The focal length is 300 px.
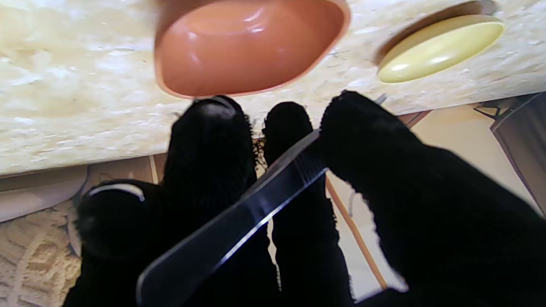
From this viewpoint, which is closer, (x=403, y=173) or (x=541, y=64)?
(x=403, y=173)

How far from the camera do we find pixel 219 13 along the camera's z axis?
6.25 inches

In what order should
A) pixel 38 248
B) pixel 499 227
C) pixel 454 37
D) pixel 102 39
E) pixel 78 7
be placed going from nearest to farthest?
pixel 499 227 → pixel 78 7 → pixel 102 39 → pixel 454 37 → pixel 38 248

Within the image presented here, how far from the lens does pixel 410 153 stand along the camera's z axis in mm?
70

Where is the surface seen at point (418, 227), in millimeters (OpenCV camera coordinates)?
(30, 15, 63)

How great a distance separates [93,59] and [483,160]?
0.68 meters

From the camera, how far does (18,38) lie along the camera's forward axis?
146 mm

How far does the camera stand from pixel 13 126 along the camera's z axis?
0.24 meters

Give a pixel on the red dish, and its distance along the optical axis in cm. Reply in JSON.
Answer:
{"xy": [248, 31], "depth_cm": 17.9}

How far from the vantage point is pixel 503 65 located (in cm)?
42.5

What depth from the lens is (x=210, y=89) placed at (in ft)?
0.60

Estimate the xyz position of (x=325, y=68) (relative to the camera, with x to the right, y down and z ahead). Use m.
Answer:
(0.049, -0.081, 0.284)

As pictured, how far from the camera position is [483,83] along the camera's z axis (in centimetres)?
49.9

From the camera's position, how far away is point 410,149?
7.1 centimetres

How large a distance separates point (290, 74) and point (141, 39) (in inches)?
3.65

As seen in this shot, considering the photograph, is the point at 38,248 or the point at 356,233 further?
the point at 356,233

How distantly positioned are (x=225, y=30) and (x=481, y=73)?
43.0 cm

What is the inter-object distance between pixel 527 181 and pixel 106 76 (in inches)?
30.45
